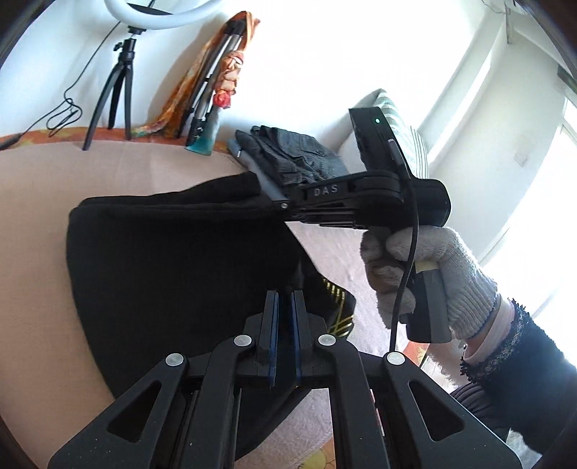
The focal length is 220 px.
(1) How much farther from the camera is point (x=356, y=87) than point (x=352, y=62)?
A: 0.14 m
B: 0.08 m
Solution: B
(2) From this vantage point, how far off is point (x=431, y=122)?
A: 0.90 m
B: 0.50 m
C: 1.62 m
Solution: A
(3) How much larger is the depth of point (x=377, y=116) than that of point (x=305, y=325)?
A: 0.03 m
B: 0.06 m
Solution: B
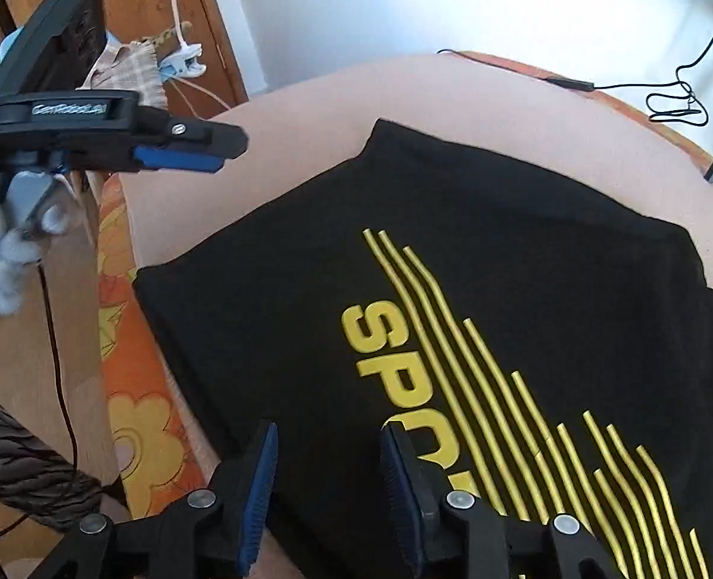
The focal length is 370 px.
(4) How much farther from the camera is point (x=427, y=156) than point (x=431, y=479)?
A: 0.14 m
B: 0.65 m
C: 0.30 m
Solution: A
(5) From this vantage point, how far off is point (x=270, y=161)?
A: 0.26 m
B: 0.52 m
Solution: A
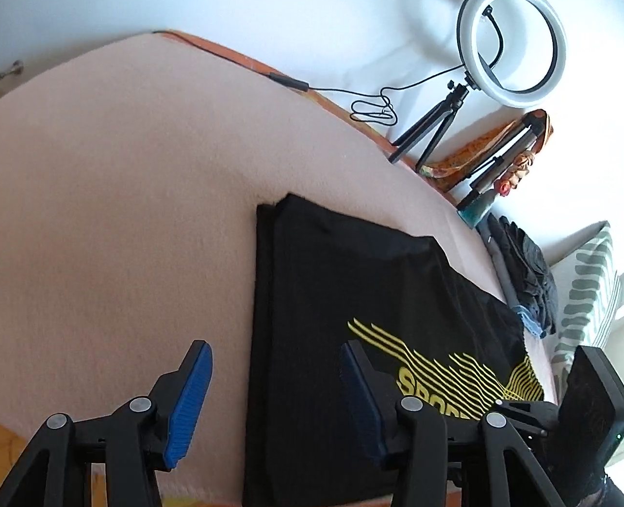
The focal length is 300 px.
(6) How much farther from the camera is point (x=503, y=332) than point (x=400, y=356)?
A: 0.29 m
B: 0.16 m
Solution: B
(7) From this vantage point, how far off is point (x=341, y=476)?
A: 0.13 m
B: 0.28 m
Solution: A
